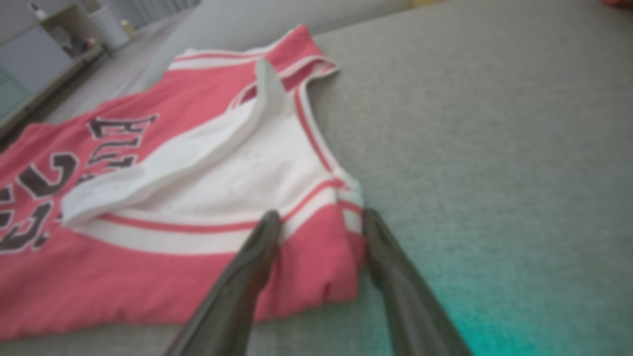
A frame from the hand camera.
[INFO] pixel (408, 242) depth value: 0.091 m
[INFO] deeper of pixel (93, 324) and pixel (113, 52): pixel (113, 52)
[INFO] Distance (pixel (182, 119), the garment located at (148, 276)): 0.125 m
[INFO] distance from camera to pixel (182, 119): 0.181 m
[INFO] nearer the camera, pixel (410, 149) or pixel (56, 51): pixel (410, 149)
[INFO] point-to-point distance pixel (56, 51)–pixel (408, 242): 3.008 m
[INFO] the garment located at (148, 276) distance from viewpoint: 0.103 m
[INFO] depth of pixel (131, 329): 0.101 m
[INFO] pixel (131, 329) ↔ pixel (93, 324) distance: 0.017 m
